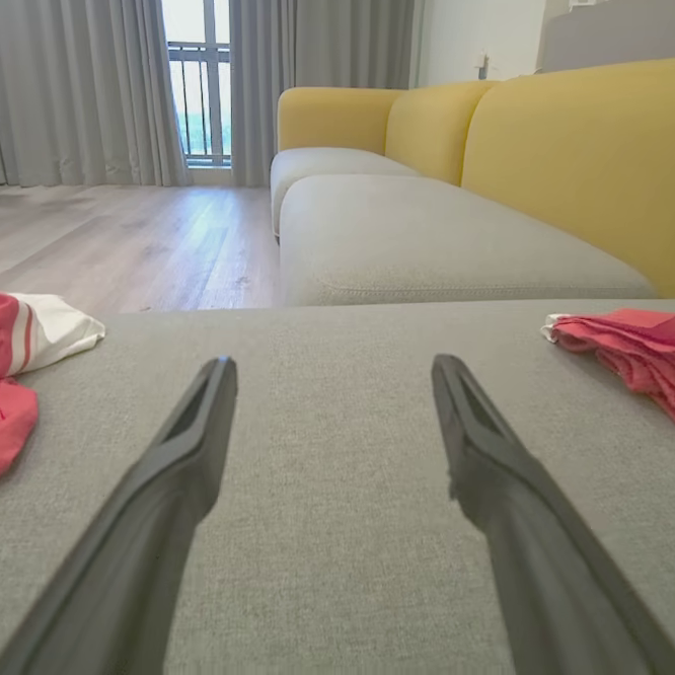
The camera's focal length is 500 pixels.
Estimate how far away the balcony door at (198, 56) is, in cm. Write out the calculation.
Actual span ≈ 43.6 cm
Edges: (169, 57), (230, 56)
Span in the image = √((230 − 169)² + (57 − 56)²) = 61 px
Distance = focal length × actual span ÷ span in the image = 500 × 43.6 ÷ 61 = 357.4 cm
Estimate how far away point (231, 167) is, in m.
3.674
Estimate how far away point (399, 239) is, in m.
0.819
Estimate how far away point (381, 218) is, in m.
0.961
